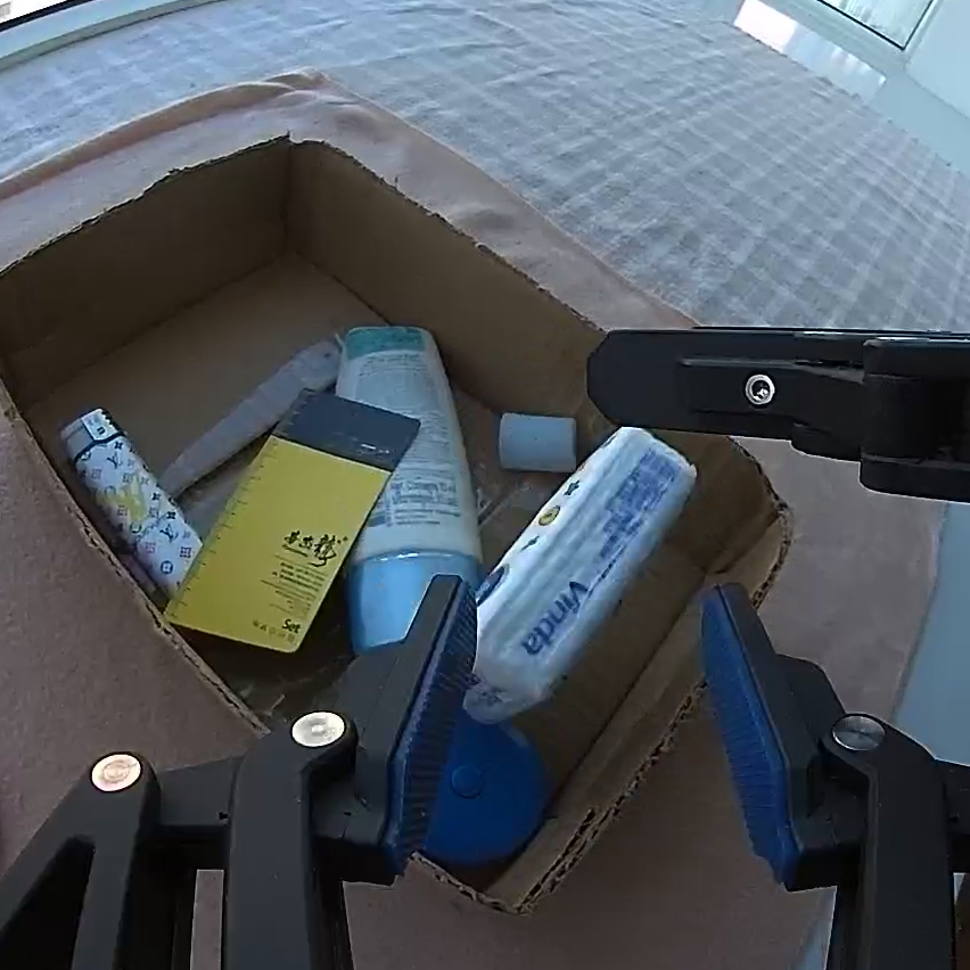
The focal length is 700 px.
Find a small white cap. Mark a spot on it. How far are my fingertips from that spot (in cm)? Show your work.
Where the fingertips would meet: pixel (588, 594), depth ≈ 13.1 cm
Small white cap: pixel (537, 442), depth ≈ 26.5 cm
Ahead = object depth - fingertip depth = 26.5 - 13.1 = 13.4 cm
Right of the fingertips ≈ -1.9 cm
Down from the fingertips ≈ -2.3 cm
Total distance = √(ahead² + right² + down²) = √(13.4² + (-1.9)² + (-2.3)²) = 13.7 cm
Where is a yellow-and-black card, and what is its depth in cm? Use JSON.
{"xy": [296, 535], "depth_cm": 20.1}
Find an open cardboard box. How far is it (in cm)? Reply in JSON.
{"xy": [51, 279], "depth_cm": 19.9}
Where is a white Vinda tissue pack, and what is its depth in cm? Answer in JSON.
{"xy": [586, 558], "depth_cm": 14.7}
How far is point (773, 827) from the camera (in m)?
0.067
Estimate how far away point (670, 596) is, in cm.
26.0
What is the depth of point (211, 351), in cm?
26.0
